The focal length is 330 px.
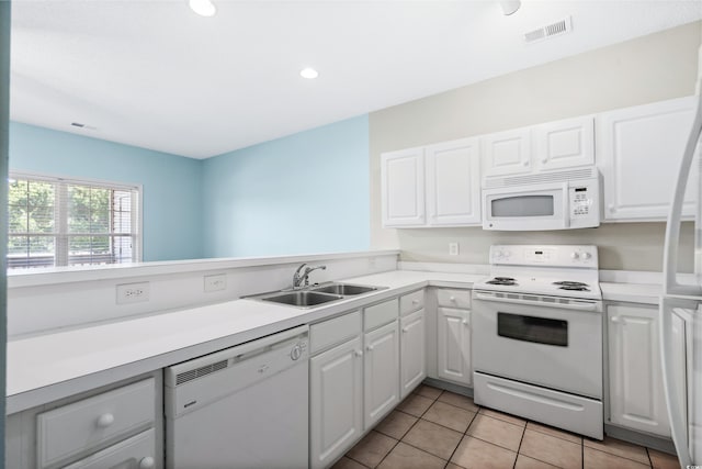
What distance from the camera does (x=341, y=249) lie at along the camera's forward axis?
159 inches

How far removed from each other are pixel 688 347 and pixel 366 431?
151 cm

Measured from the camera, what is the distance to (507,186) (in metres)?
2.55

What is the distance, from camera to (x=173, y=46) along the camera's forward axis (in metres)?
2.48

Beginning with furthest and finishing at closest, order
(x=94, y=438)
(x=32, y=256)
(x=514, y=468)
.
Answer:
(x=32, y=256) > (x=514, y=468) > (x=94, y=438)

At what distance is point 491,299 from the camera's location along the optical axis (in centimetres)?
227

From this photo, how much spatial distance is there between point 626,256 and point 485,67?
1840mm

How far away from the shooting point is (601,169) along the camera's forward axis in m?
2.27

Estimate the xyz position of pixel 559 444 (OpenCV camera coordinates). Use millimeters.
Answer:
(1229, 1232, 1936)

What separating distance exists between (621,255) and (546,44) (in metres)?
1.66

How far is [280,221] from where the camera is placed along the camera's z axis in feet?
15.5

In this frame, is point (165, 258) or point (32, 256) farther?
point (165, 258)

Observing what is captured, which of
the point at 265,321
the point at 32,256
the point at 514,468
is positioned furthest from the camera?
the point at 32,256

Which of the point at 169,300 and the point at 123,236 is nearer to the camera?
the point at 169,300

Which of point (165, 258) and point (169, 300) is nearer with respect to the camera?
point (169, 300)

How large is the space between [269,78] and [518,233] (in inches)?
102

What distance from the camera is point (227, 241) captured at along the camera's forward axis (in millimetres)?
5410

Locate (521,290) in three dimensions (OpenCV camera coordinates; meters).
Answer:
(1.12, 0.37, 2.16)

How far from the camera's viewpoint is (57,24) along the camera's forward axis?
2.22 meters

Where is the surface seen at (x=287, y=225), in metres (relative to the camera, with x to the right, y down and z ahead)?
(-0.89, -0.12, 4.62)

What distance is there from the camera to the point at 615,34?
237cm

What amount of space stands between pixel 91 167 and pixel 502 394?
5463 mm

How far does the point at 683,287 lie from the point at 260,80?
318 centimetres
